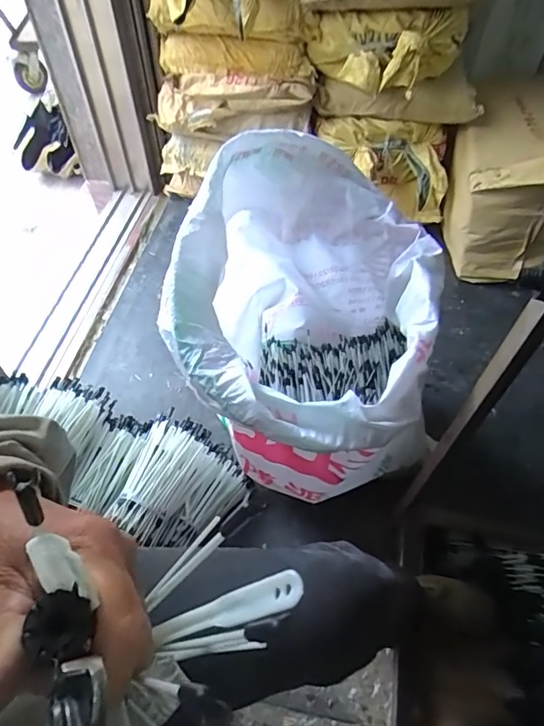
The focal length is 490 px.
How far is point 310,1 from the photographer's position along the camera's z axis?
3.940 ft

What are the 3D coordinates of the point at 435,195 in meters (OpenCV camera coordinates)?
(0.467, -0.479, 1.394)

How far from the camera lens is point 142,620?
7.06 inches

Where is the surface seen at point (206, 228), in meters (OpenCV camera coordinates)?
(-0.077, -0.157, 0.571)

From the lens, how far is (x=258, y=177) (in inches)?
28.28

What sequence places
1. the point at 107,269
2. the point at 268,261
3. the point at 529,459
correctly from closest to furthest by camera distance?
the point at 268,261 → the point at 529,459 → the point at 107,269

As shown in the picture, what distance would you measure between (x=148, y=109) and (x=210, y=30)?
0.299m

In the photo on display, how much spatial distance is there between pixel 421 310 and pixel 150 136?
4.371ft

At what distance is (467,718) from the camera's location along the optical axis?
2.451ft

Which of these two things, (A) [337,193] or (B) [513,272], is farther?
(B) [513,272]

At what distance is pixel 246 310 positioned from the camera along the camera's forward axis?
102.6 centimetres

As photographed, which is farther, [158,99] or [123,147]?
[123,147]

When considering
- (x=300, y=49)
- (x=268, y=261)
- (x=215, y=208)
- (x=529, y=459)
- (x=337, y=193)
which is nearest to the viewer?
(x=215, y=208)

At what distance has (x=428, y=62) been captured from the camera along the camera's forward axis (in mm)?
1218

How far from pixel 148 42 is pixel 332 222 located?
3.481 ft

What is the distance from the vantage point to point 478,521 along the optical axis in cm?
88.6

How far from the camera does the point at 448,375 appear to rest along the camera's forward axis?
4.228 ft

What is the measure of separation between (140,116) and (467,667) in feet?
5.440

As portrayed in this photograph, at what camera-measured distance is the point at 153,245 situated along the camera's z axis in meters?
1.598

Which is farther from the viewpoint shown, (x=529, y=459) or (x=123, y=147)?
(x=123, y=147)

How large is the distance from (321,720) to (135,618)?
85.3 cm

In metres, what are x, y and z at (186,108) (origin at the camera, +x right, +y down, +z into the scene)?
(-0.249, -0.739, 1.419)

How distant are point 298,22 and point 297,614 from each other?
1.371m
